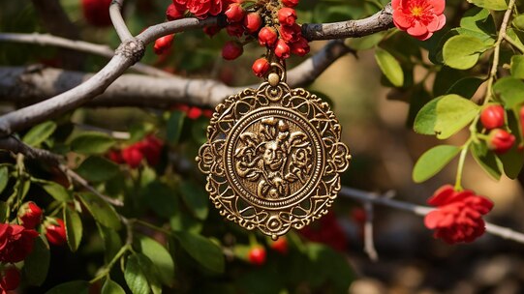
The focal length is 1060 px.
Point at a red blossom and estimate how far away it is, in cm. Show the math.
Position in the image: (457, 215)
Opposite edges: (425, 216), (492, 207)
Size in pixels = √((492 − 425)² + (216 − 207)²) = 68 px
True size ≈ 2.2 cm
Depth = focal length × true size / size in pixels = 1060 × 2.2 / 68 = 34.3 cm
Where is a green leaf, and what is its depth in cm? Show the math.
Position in the image: (445, 116)
Opposite edges: (414, 126), (477, 105)
Size in pixels = √((477 − 414)² + (126 − 105)²) = 66 px
True size ≈ 2.3 cm
Depth = focal length × true size / size in pixels = 1060 × 2.3 / 66 = 36.9 cm
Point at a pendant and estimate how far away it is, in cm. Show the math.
Position in the image: (273, 157)
Opposite edges: (267, 234), (279, 64)
Size in pixels = √((279 − 267)² + (234 − 64)²) = 170 px
True size ≈ 6.3 cm
Depth = focal length × true size / size in pixels = 1060 × 6.3 / 170 = 39.3 cm
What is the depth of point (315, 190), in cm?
39.3
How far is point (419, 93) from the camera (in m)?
0.465
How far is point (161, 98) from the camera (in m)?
0.487
